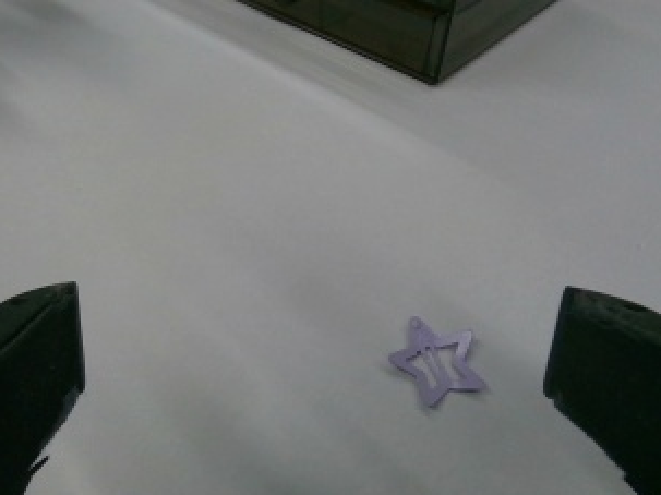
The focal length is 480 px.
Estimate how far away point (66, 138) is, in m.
0.239
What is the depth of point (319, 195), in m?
0.199
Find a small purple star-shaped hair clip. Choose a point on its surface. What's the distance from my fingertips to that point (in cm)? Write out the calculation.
Where the fingertips would meet: pixel (302, 289), depth ~ 11.2 cm
Small purple star-shaped hair clip: pixel (424, 343), depth ~ 15.4 cm
Ahead = object depth - fingertip depth = 15.4 - 11.2 = 4.2 cm
Right of the fingertips ~ 4.3 cm
Down from the fingertips ~ 2.0 cm
Distance = sqrt(ahead**2 + right**2 + down**2) = sqrt(4.2**2 + 4.3**2 + 2.0**2) = 6.3 cm
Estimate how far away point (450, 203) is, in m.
0.190
